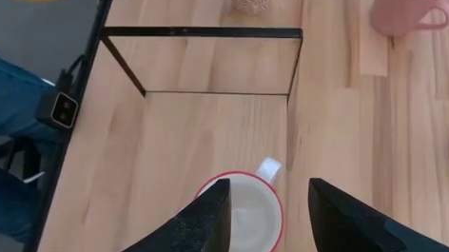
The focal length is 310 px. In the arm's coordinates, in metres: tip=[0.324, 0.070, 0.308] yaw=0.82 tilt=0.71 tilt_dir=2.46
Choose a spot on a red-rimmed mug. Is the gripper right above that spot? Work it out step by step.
Red-rimmed mug: pixel (242, 220)
Spot straight below the gripper: (266, 224)
Error right in the image ≈ -0.022 m
Error up in the image ≈ 0.004 m
Image right, in the arm's axes = (cos(yaw), sin(yaw)) = (cos(0.82), sin(0.82)) = (0.682, 0.731)
Image up, in the arm's axes = (-sin(yaw), cos(yaw)) = (-0.731, 0.682)
Move = error right × image right + error up × image up = -0.022 × (0.682, 0.731) + 0.004 × (-0.731, 0.682) = (-0.018, -0.013) m
Goal = tip + move = (0.324, 0.070) + (-0.018, -0.013) = (0.306, 0.057) m
Length of the move = √((-0.018)² + (-0.013)²) = 0.022 m
Lined up (within 0.02 m)? 0.022 ≥ 0.02, so no
